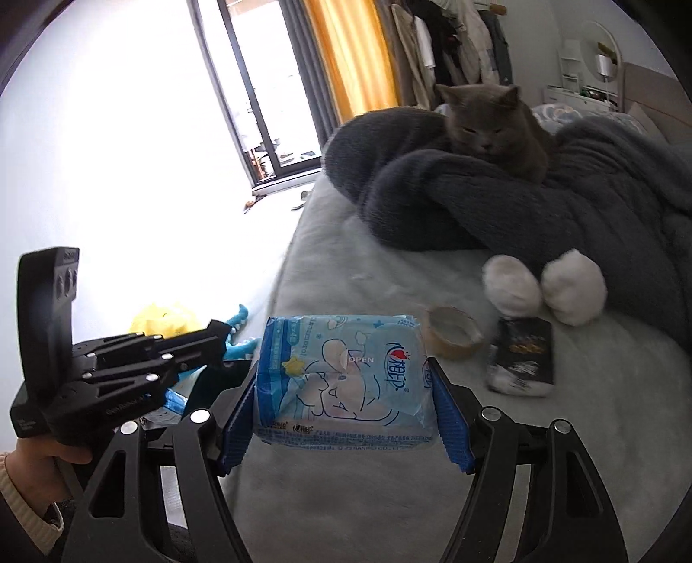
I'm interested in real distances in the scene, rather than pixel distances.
Estimate the distance that separates the spot at (220, 300) and the spot at (462, 127). Reply in plain English.
1.152 m
What is the distance between the camera and the spot at (520, 211)? Reply in plain English.
0.218 m, roughly.
Which is more close to camera, the spot at (317, 72) or the spot at (546, 390)? Reply in plain English.
Going with the spot at (546, 390).
